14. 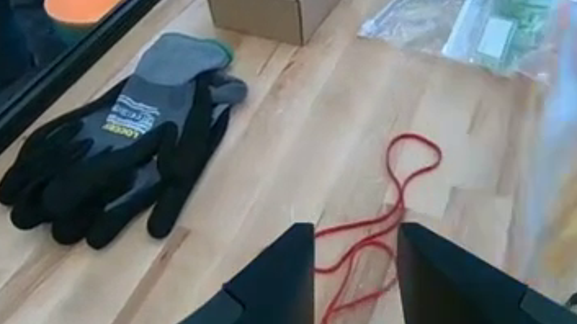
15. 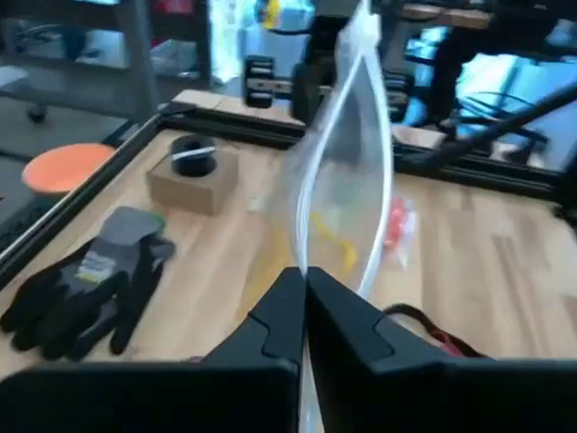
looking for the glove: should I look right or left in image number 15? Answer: Left.
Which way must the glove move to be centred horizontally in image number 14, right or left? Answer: Right.
